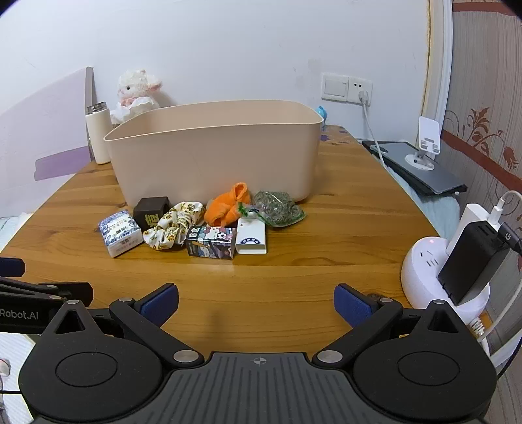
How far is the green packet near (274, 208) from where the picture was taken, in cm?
28.7 cm
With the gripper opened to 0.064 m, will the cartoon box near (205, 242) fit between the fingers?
Yes
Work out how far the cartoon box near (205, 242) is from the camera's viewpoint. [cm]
24.4 cm
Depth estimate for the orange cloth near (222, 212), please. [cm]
27.2 cm
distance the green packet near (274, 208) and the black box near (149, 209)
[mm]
153 mm
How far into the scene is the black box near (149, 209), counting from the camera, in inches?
10.9 in
